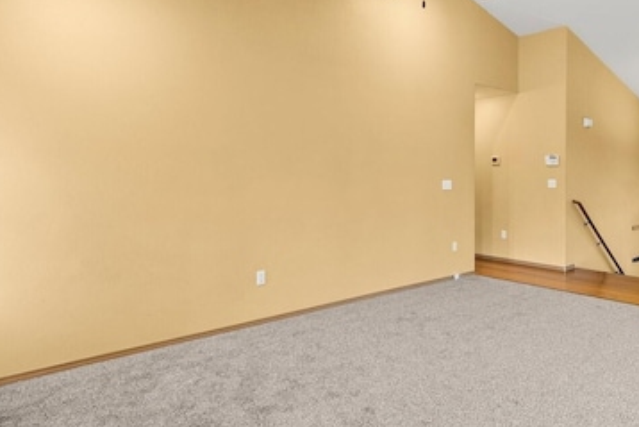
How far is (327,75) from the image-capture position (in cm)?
456

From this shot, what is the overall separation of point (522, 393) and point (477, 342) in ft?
2.78

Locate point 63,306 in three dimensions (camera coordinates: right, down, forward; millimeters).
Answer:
(-1632, 587, 3710)

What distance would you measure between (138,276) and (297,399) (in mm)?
1585

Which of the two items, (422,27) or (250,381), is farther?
(422,27)

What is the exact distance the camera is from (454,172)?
17.9ft

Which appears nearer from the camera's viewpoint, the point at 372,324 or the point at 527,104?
the point at 372,324

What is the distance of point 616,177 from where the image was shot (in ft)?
21.9

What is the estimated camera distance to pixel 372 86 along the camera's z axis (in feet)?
15.8

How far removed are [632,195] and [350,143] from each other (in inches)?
201

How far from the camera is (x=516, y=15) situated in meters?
5.60

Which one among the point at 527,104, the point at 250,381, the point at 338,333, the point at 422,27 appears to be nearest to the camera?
the point at 250,381

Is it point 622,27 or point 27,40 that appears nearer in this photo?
point 27,40

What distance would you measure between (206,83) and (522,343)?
3.08 meters

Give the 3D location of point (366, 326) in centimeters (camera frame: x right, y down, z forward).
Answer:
(41, 90, 416)

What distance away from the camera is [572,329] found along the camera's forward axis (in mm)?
3797

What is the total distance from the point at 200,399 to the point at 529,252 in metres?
4.61

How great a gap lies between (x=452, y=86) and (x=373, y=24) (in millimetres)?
1207

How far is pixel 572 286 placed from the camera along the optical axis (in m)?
5.03

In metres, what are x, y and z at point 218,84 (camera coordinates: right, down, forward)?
(-0.76, -1.02, 4.07)

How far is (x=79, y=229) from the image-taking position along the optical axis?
3.71 m

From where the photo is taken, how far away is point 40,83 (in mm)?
3514

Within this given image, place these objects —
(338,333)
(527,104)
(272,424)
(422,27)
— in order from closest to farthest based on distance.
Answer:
(272,424)
(338,333)
(422,27)
(527,104)
